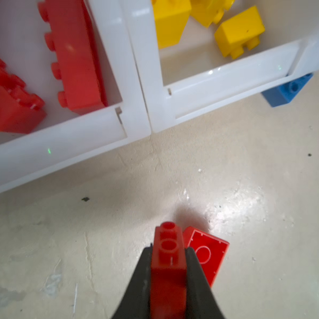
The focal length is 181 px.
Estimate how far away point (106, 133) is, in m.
0.10
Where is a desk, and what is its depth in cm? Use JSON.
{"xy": [233, 205], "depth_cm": 16.1}
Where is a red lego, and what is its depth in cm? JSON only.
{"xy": [169, 275], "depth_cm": 7.5}
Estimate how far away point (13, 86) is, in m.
0.11
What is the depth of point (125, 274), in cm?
14.9
